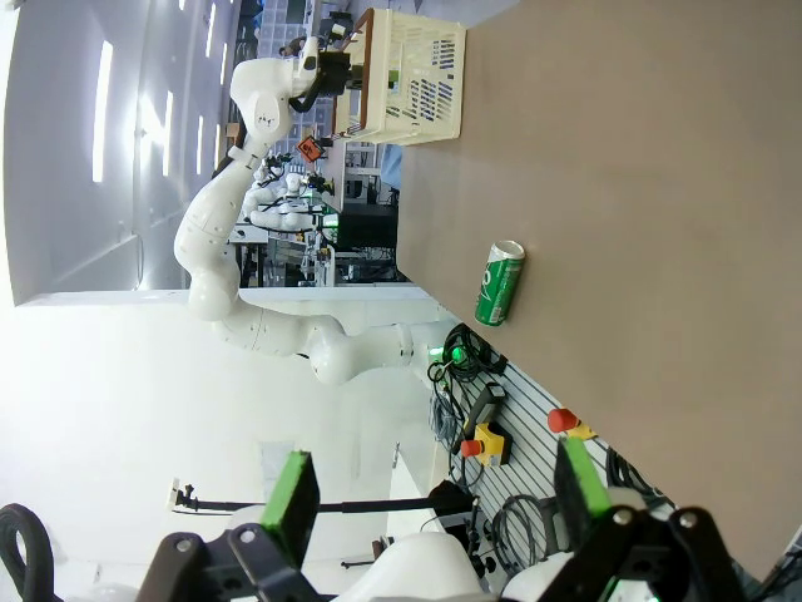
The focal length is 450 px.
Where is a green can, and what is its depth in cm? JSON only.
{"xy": [505, 262], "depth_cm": 66.3}
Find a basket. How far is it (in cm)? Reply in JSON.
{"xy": [410, 55], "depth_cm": 78.7}
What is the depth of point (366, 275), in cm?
357.2
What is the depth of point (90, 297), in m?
1.831
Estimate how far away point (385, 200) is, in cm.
356.1
